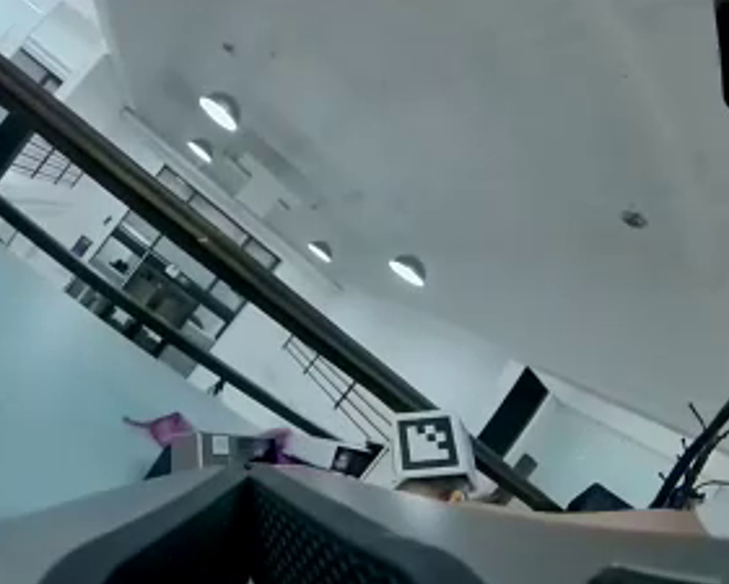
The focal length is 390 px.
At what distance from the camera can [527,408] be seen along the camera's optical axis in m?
5.484

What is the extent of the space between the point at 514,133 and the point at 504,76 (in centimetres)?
56.6

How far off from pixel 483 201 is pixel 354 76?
1897 millimetres

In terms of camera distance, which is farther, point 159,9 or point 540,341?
point 540,341

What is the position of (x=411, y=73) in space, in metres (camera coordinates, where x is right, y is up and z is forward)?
(0.497, 1.944, 3.314)

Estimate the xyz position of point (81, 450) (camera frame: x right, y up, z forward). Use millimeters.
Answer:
(-257, -159, 295)

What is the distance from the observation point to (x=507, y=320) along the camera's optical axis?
5307 millimetres

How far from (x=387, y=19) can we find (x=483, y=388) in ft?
14.587

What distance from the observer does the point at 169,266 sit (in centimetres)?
674.8

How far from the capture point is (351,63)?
348.0cm

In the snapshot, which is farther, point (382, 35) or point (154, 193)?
point (382, 35)

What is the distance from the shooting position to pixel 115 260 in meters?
6.267

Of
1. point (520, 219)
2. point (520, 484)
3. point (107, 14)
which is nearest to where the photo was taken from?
point (520, 484)

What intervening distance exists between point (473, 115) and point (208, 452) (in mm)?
3730

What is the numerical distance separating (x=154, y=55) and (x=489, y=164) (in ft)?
13.607

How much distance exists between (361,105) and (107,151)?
377.1 centimetres

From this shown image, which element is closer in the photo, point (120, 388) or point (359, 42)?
point (120, 388)

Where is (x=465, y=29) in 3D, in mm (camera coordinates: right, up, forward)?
(869, 1962, 2703)

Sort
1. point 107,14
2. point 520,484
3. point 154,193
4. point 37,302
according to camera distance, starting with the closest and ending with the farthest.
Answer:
point 37,302 → point 154,193 → point 520,484 → point 107,14

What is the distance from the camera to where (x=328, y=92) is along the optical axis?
13.050 ft

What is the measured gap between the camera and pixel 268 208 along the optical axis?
6287 mm

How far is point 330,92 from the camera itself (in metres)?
3.956

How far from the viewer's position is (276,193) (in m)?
6.254
